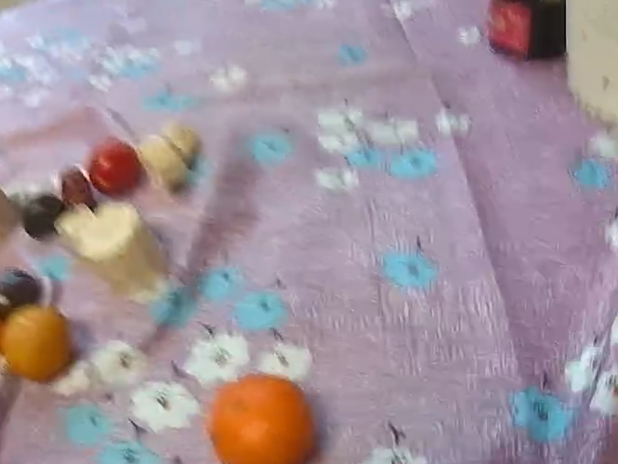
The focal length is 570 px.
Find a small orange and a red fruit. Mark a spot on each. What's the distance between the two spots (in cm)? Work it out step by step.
Small orange: pixel (259, 426), depth ≈ 17.3 cm
Red fruit: pixel (117, 170), depth ≈ 28.4 cm
Offset across the image ≈ 14.0 cm
Depth offset = 28.4 - 17.3 = 11.1 cm
Distance = √(offset across the image² + depth offset²) = √(14.0² + 11.1²) = 17.9 cm
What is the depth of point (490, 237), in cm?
24.0
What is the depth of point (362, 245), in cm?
24.9
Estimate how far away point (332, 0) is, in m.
0.44
